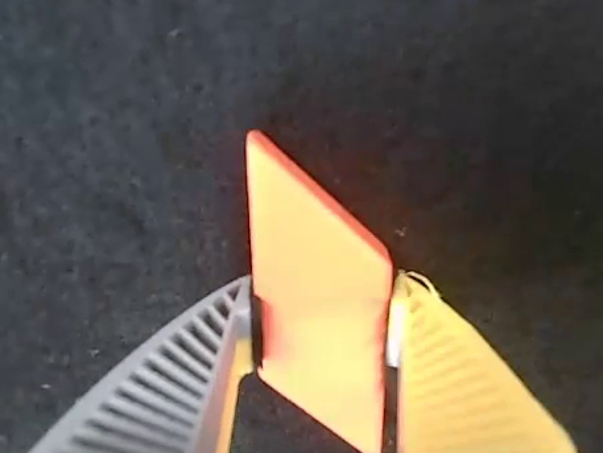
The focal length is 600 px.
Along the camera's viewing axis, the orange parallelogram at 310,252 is 11 cm out.
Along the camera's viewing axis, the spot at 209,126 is 11 cm out.
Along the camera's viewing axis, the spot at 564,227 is 12 cm out.
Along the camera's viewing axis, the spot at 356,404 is 12 cm out.
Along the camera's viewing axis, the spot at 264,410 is 13 cm out.
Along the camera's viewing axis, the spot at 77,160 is 11 cm out.
